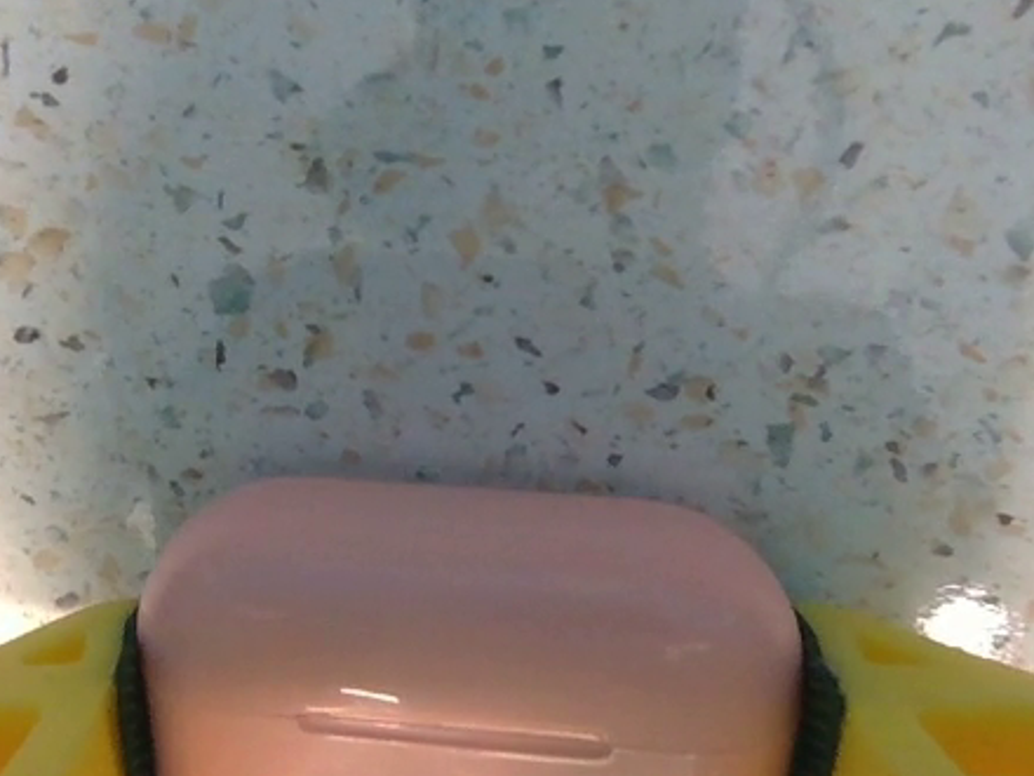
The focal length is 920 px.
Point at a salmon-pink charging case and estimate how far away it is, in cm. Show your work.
Location: (400, 673)
Endpoints: (146, 676), (797, 676)
Size in the image = 797 − 146 = 651 px
True size ≈ 5.6 cm
Depth = focal length × true size / size in the image = 920 × 5.6 / 651 = 7.9 cm
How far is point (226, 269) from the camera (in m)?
0.09
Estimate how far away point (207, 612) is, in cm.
7.7
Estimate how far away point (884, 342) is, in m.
0.08
